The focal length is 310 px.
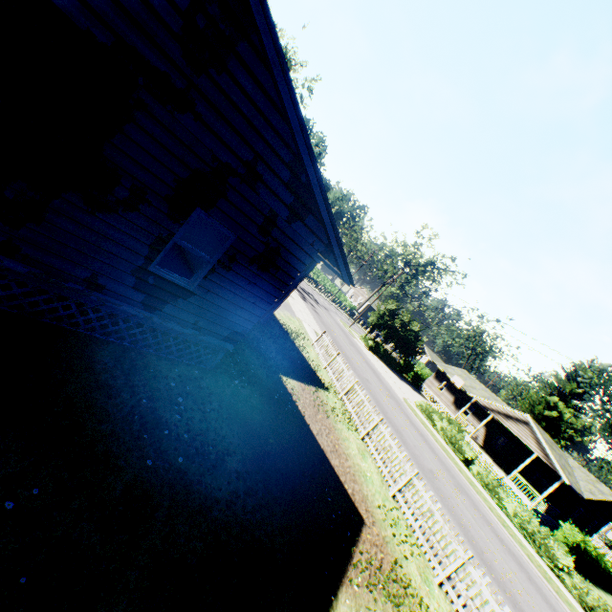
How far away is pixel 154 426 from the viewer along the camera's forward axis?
570 centimetres

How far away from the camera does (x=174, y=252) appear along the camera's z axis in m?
11.2

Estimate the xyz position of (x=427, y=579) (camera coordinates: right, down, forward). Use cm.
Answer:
(324, 729, 814)

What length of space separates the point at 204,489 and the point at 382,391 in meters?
20.8

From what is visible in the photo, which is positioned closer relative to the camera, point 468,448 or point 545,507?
point 468,448

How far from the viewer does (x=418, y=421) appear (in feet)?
81.4

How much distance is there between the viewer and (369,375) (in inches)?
1008

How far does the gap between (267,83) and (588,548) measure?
37672 millimetres

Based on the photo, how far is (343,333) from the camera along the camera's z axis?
34.7 m

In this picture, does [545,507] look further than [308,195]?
Yes

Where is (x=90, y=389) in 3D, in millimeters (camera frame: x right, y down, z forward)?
(-3752, 1456, 5324)

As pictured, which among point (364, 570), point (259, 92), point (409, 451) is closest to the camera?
point (259, 92)

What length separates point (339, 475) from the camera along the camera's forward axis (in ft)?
30.0

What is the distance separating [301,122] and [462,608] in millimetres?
11721

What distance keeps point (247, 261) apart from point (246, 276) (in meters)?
0.41

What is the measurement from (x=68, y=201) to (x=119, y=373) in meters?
3.25

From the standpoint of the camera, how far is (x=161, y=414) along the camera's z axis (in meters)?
6.03

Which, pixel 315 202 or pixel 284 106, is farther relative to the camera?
pixel 315 202

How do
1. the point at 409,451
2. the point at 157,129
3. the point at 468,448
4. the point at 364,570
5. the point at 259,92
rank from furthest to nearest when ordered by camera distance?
the point at 468,448 > the point at 409,451 > the point at 364,570 > the point at 259,92 > the point at 157,129

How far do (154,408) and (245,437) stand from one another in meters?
2.32

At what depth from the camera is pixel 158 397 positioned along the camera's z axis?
6336 millimetres

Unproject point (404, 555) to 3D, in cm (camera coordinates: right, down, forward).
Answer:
(265, 667, 819)

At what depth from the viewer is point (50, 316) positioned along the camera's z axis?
5770mm
